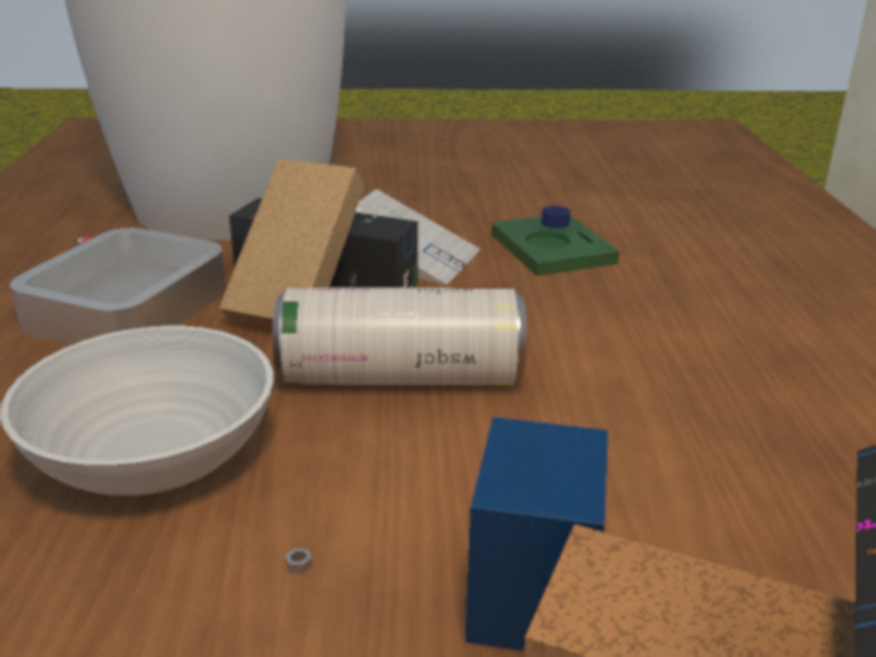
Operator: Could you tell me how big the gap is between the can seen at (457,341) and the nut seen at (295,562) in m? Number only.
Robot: 0.121
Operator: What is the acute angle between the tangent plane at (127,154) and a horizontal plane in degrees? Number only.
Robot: 79
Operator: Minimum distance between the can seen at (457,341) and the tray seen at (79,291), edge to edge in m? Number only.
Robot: 0.083
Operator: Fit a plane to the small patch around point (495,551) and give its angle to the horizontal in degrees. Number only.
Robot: 90
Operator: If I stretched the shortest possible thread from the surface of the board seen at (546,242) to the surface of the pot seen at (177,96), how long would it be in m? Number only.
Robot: 0.141
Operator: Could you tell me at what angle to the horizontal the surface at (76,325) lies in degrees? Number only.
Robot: 90
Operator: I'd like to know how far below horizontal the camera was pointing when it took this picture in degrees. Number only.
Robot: 28
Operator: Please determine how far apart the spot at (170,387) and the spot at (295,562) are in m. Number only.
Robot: 0.147
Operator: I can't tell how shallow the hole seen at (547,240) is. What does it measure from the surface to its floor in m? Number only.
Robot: 0.004
